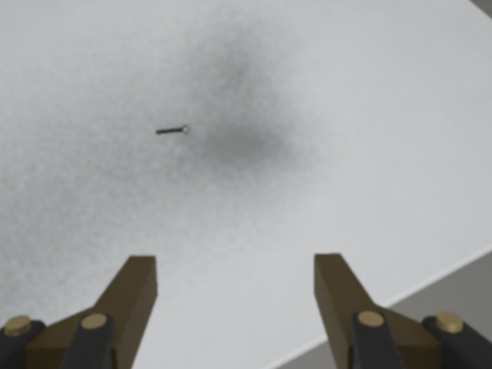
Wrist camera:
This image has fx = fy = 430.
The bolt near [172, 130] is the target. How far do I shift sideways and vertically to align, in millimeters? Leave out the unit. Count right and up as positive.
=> (-52, 3)
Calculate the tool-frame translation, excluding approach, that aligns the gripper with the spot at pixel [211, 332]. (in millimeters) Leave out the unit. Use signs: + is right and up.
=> (-16, -104)
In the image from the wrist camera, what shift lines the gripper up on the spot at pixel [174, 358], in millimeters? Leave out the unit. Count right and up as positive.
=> (-38, -114)
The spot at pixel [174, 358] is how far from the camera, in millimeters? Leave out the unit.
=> 250
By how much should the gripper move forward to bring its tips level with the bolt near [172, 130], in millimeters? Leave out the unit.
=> 220
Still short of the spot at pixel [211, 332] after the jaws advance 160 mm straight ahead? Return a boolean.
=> False
